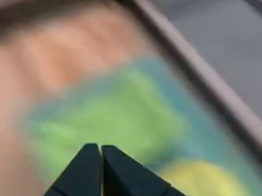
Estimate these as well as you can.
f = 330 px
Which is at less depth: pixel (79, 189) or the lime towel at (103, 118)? pixel (79, 189)
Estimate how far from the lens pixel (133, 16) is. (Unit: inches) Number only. 22.3
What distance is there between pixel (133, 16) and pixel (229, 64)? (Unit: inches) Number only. 47.3
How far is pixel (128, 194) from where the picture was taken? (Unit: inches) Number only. 3.0
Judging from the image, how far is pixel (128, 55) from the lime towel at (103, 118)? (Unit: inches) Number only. 6.1
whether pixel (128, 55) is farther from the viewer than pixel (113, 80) Yes
